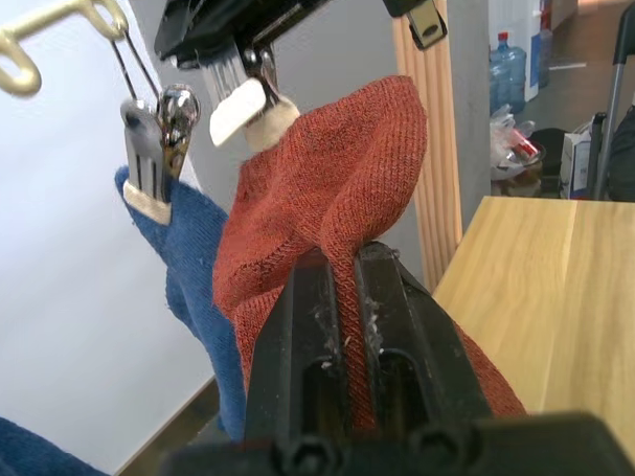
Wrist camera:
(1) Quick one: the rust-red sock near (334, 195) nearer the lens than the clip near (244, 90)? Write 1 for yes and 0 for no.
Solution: 1
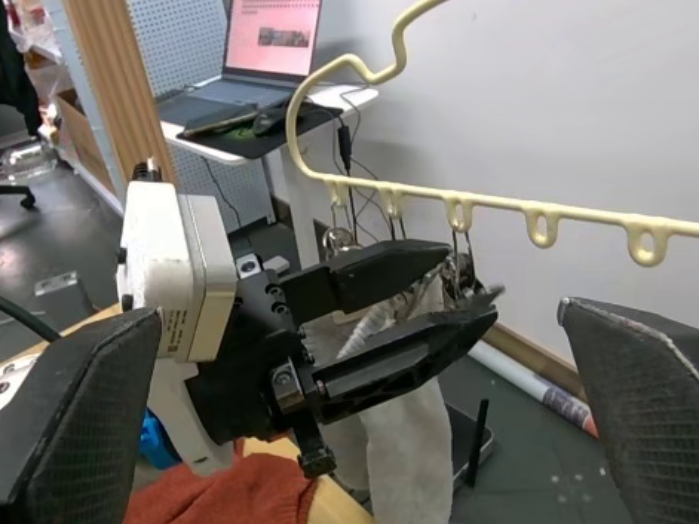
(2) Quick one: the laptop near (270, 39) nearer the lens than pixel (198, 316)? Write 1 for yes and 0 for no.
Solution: 0
